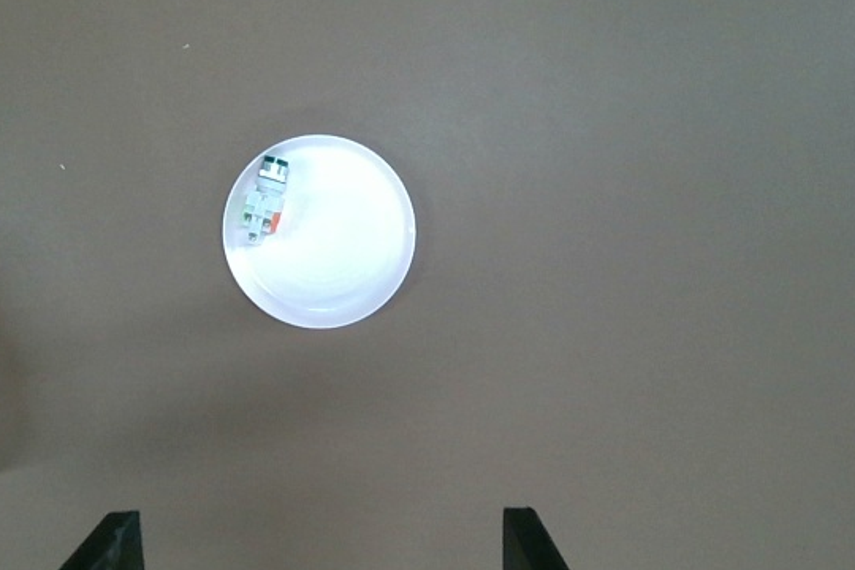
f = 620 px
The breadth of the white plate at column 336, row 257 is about 181 mm.
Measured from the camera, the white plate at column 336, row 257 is 600 mm away.
